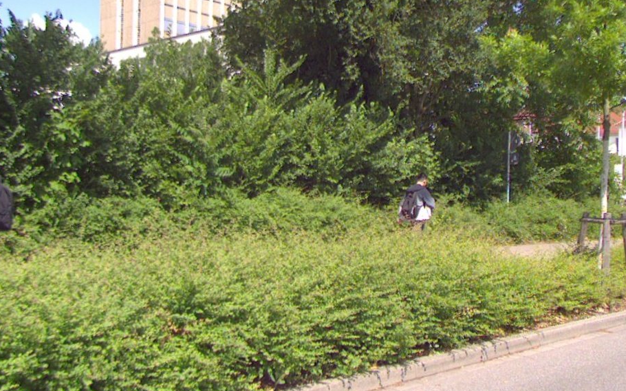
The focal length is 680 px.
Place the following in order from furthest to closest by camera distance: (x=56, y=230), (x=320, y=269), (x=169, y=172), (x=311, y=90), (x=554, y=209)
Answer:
(x=554, y=209) → (x=311, y=90) → (x=169, y=172) → (x=56, y=230) → (x=320, y=269)

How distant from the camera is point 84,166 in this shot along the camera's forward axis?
1256 cm

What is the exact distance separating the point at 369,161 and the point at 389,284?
9.86 metres

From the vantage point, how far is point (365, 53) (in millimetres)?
18662

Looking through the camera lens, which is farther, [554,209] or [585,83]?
[554,209]

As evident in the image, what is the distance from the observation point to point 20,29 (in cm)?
1117

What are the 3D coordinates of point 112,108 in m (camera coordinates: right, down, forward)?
(-3.42, -1.42, 11.51)

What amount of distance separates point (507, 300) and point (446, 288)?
2.44ft

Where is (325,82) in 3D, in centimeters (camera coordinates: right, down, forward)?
(32, -291, 1826)

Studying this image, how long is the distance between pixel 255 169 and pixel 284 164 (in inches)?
71.3

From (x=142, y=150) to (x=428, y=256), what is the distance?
758 cm

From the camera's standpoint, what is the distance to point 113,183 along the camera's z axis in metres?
11.3

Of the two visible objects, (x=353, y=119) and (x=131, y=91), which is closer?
(x=131, y=91)

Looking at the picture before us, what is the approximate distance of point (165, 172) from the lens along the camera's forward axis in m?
12.2

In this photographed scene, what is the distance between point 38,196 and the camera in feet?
33.9

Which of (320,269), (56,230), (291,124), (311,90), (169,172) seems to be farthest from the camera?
(311,90)

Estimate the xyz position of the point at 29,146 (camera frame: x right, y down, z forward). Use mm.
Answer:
(-4331, -723, 10308)

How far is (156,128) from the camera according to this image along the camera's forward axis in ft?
40.5

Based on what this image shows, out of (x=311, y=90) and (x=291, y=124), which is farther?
(x=311, y=90)

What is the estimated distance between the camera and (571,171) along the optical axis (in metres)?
23.8

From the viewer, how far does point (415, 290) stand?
5.95m

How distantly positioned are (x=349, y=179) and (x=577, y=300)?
781 centimetres

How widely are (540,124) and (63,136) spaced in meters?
15.8
